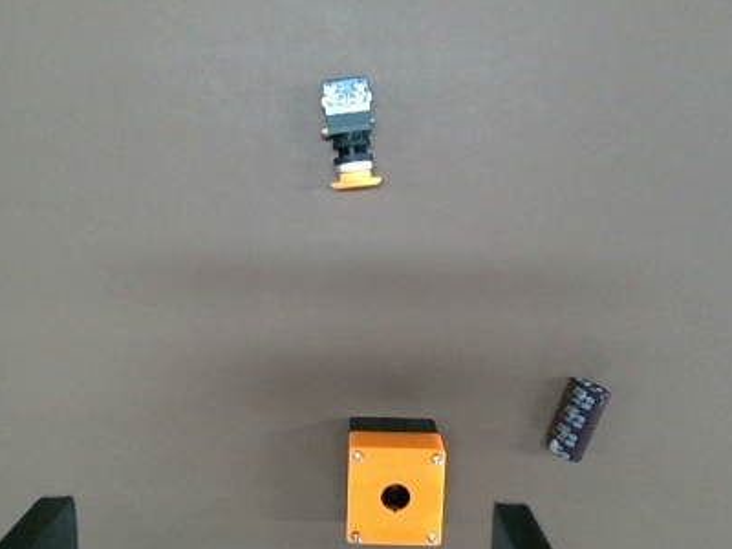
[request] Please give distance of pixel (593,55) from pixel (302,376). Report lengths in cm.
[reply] approx. 33.7 cm
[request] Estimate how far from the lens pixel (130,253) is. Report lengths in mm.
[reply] approx. 558 mm
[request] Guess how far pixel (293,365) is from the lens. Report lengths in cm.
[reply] approx. 57.7 cm
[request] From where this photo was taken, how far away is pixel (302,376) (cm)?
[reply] approx. 57.9 cm
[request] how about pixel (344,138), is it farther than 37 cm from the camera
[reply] yes
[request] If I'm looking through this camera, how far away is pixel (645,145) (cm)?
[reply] approx. 55.2 cm
